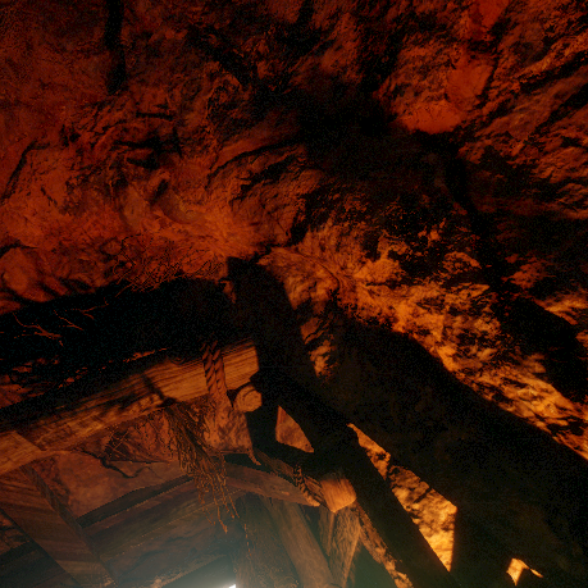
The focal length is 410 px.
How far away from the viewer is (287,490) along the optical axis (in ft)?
13.5

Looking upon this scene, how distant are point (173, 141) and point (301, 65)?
2.49ft

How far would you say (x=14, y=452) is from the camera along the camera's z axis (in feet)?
7.30

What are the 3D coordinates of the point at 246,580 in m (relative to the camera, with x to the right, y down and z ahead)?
(-0.66, 3.88, 5.44)

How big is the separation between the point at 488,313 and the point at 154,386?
1.93 metres

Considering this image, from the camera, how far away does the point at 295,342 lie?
8.63 ft

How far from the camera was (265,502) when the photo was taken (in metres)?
4.78

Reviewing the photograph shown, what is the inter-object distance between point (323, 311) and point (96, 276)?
155 centimetres

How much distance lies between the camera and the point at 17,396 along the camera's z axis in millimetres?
2999

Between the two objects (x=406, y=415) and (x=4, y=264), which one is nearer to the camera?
(x=406, y=415)

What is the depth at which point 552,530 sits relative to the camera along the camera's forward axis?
170 centimetres

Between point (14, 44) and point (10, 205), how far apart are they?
79 centimetres

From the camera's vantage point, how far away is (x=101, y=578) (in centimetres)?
415

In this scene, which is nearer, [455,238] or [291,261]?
[455,238]

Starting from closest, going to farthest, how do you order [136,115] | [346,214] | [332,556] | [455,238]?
[455,238] → [346,214] → [136,115] → [332,556]

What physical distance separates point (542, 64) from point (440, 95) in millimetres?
370

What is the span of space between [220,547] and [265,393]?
170 inches

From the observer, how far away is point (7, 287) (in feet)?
8.14

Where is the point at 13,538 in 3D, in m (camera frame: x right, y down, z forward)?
(-2.65, 2.31, 3.66)

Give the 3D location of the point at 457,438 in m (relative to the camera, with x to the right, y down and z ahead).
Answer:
(0.76, 0.68, 1.95)

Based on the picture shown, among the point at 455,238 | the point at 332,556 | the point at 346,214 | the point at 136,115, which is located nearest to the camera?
the point at 455,238

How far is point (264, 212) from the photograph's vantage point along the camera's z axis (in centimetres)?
217

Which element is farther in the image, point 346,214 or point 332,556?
point 332,556
